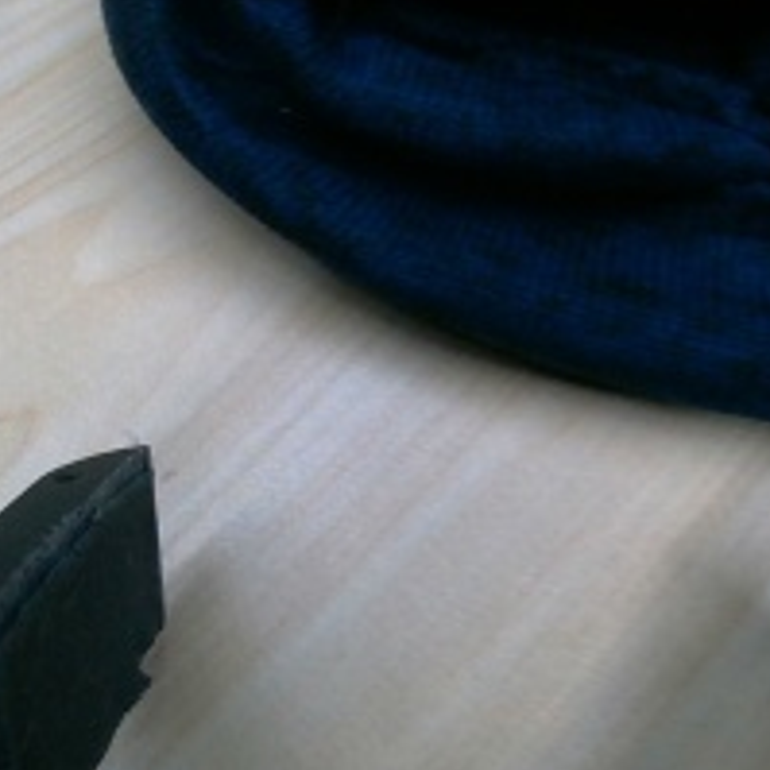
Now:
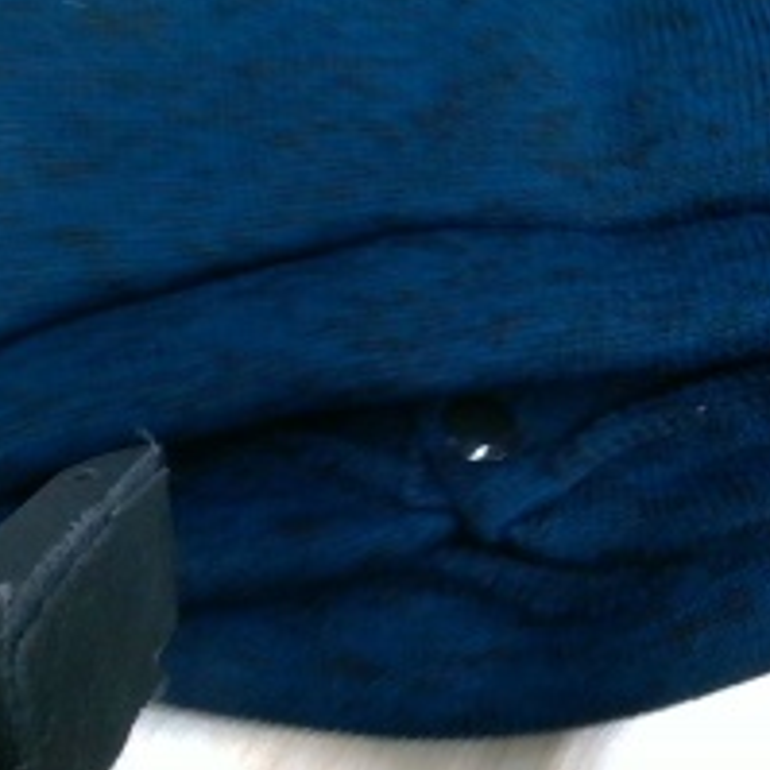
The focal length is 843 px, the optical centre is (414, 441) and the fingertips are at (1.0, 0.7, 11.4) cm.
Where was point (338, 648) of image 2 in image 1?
[611, 271]
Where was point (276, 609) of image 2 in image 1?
[546, 221]
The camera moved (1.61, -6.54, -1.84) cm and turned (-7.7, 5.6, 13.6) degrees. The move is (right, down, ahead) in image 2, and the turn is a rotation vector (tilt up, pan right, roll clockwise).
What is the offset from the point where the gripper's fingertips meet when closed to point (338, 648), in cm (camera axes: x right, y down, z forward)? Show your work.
In image 1: (611, 271)
Lens distortion: small
With the camera's turn undone = (611, 271) rotated by (7.7, -5.6, -13.6) degrees = (473, 120)
Parallax in y = 120 - 648 = -528 px
Pixels from centre = 120 - 441 = -321 px
Depth = (focal length · move down - pixels from centre · move ahead) / parallax = (843 · (-6.54) - (-321) · (-1.84)) / (-528) = (-5513.22 - 590.64) / (-528) = -6103.86 / (-528) = 11.6 cm
Right of the camera = (x - centre x) · depth / focal length = (338 - 414) · 11.6 / 843 = -1.0 cm
Down from the camera = (y - centre y) · depth / focal length = (648 - 441) · 11.6 / 843 = 2.8 cm
From the fingertips = (right, down, depth) - fingertips = (-1.0, 2.8, 11.6) - (1.0, 0.7, 11.4) = (-2.0, 2.1, 0.2) cm
Between the fingers? no
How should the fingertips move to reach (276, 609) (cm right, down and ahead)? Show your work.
In image 1: (546, 221)
Lens distortion: small
With the camera's turn undone = (546, 221) rotated by (7.7, -5.6, -13.6) degrees = (396, 81)
Parallax in y = 81 - 609 = -528 px
Pixels from centre = 81 - 441 = -360 px
Depth = (focal length · move down - pixels from centre · move ahead) / parallax = (843 · (-6.54) - (-360) · (-1.84)) / (-528) = (-5513.22 - 662.4) / (-528) = -6175.62 / (-528) = 11.7 cm
Right of the camera = (x - centre x) · depth / focal length = (276 - 414) · 11.7 / 843 = -1.9 cm
Down from the camera = (y - centre y) · depth / focal length = (609 - 441) · 11.7 / 843 = 2.3 cm
From the fingertips = (right, down, depth) - fingertips = (-1.9, 2.3, 11.7) - (1.0, 0.7, 11.4) = (-2.9, 1.6, 0.3) cm
Between the fingers? maybe
